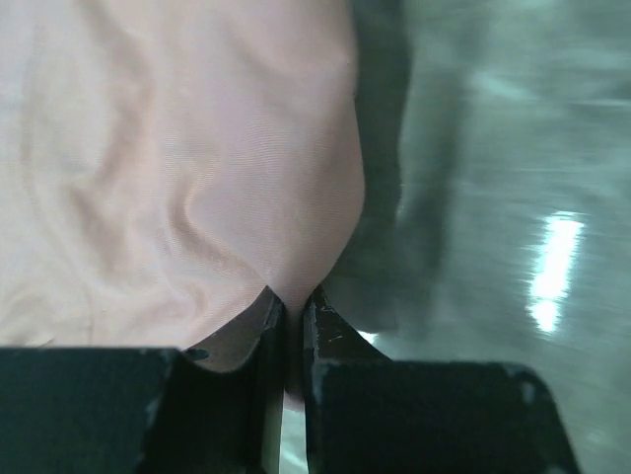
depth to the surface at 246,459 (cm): 6.3
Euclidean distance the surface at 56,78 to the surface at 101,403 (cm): 23.8
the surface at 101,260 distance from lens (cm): 21.5
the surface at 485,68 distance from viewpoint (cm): 13.8
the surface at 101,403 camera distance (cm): 3.1
